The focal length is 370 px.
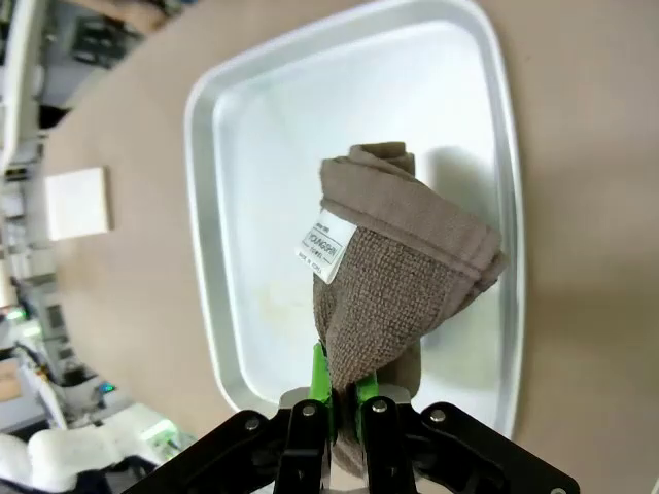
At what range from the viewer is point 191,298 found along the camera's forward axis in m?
0.433

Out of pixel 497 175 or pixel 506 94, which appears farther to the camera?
pixel 497 175

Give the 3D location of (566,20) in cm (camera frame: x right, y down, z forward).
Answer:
(15.2, -15.1, 17.2)

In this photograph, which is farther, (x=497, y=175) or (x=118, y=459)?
(x=118, y=459)

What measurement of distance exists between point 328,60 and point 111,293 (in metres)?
0.537

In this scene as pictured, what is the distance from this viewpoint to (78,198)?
1.656ft

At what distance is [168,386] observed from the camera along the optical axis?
20.37 inches

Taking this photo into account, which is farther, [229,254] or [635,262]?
[229,254]

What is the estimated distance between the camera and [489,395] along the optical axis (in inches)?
9.67

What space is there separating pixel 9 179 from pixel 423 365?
213.34 inches

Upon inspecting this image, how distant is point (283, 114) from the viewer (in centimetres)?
30.9

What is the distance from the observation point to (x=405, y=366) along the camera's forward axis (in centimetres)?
12.6

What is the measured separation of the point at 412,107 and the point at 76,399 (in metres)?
2.566

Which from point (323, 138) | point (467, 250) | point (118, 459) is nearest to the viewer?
point (467, 250)

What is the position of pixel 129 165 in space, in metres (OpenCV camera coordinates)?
(-0.288, -0.128, 0.477)

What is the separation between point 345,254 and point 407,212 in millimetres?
24

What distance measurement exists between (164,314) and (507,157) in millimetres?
454

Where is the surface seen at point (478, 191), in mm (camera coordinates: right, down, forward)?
(97, -41, 231)

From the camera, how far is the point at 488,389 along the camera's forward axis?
0.246 meters

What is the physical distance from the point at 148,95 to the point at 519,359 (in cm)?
50.4

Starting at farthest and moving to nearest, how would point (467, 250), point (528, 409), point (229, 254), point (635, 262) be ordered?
point (229, 254) > point (528, 409) > point (635, 262) > point (467, 250)

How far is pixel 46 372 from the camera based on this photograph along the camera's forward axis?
179.2cm

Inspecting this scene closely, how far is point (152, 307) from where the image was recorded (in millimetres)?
496
